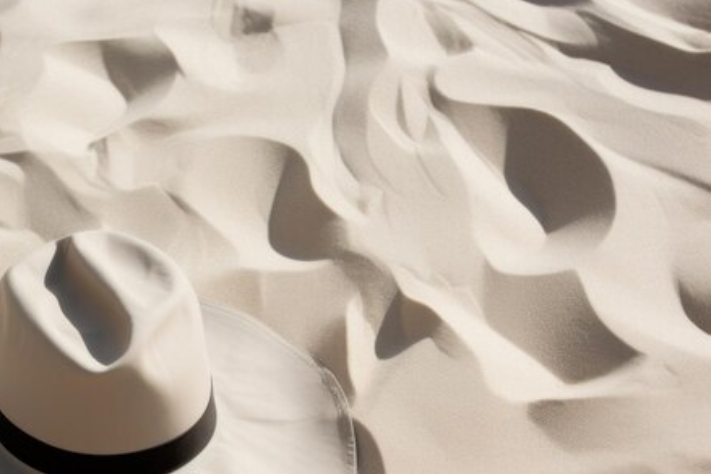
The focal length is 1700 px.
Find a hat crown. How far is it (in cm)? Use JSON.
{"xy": [98, 346], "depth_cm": 129.3}
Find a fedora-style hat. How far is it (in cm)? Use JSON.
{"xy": [91, 445], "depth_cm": 128.2}
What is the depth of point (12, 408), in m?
1.292
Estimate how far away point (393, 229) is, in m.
1.629
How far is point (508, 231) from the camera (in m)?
1.646
